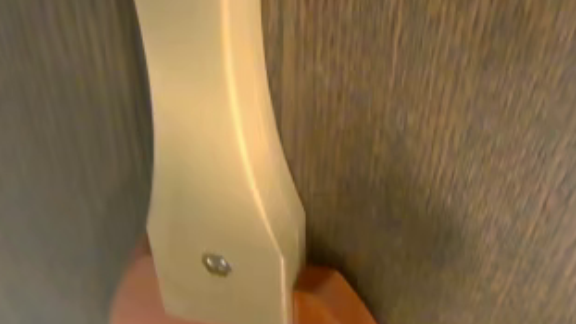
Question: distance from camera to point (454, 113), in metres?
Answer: approximately 0.118 meters

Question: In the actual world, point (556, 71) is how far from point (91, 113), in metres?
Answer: approximately 0.107 meters

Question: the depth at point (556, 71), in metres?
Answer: approximately 0.106 meters

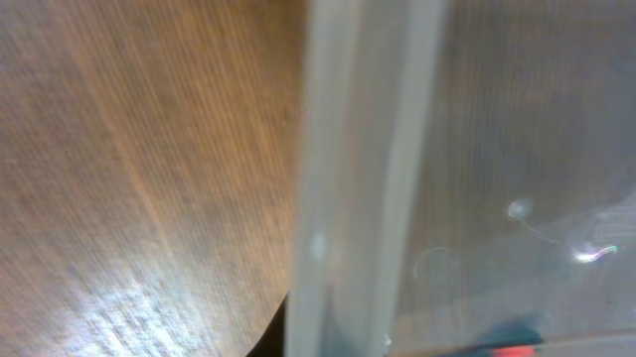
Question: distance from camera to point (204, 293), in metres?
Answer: approximately 0.133 meters

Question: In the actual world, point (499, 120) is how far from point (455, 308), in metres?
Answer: approximately 0.103 meters

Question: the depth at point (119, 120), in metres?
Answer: approximately 0.103 meters

